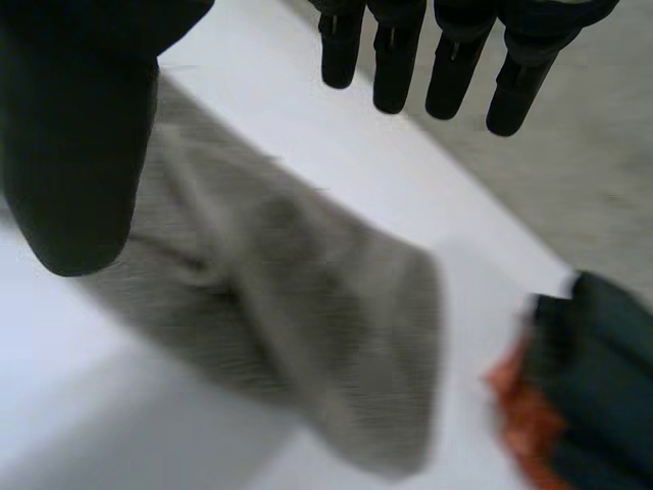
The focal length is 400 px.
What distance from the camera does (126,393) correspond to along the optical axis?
7.55 inches

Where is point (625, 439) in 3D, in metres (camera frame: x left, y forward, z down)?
(-0.175, 0.230, 0.114)

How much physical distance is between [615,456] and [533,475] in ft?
0.18

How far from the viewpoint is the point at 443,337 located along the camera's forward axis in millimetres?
320

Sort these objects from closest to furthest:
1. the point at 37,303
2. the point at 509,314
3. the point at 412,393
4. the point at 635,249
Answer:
the point at 37,303
the point at 412,393
the point at 509,314
the point at 635,249

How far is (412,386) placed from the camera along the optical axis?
0.28 metres

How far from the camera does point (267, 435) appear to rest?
0.21 metres

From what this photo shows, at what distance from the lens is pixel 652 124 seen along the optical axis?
1.538 ft

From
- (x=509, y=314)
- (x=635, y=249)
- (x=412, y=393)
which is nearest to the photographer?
(x=412, y=393)

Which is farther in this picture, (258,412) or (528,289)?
(528,289)

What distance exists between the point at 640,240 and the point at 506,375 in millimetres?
377

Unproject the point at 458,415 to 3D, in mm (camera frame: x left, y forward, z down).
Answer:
(-95, 280, 122)

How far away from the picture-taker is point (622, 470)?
231 mm

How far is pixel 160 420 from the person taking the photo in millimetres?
190

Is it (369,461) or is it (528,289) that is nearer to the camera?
(369,461)

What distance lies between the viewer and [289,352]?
0.24 metres

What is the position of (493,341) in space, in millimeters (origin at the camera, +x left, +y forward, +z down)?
(-148, 347, 87)

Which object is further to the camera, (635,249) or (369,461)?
(635,249)

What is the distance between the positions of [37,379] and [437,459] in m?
0.23

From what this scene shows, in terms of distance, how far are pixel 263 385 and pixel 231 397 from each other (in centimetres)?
2.0

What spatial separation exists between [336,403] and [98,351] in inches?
5.25

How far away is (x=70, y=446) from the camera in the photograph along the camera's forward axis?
171 mm

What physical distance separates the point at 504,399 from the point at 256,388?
19.6 centimetres
